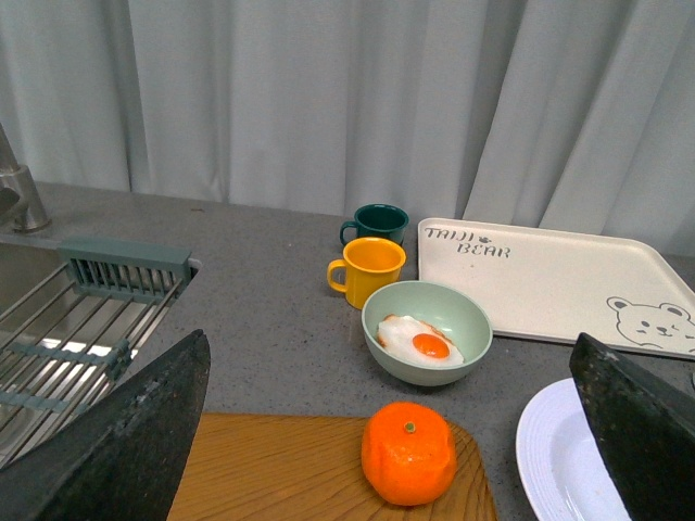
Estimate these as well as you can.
What's the distance from my viewpoint to the spot at pixel <106, 442>?
That's 2.6 in.
What's the distance from my viewpoint to the spot at pixel <39, 157>?
That's 30.9 in.
What's the distance from my viewpoint to the spot at pixel <128, 331>?
That's 22.1 in.
What's the distance from my viewpoint to the spot at pixel <624, 56>?
That's 21.8 in.
What's the distance from my viewpoint to the spot at pixel <348, 457>?
That's 14.5 in.
What's the distance from my viewpoint to the spot at pixel <220, 395>?
That's 16.8 in.
